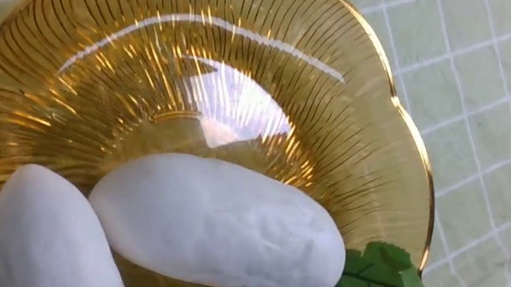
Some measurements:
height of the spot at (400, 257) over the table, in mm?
41
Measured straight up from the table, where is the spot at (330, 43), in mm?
26
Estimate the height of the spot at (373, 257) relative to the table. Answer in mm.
33
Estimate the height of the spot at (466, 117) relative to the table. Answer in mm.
0
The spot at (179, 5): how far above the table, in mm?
22
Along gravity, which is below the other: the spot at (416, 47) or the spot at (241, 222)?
spot at (416, 47)
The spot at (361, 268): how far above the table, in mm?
33
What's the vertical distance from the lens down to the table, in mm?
288
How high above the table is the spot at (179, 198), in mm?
46
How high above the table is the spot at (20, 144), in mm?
18
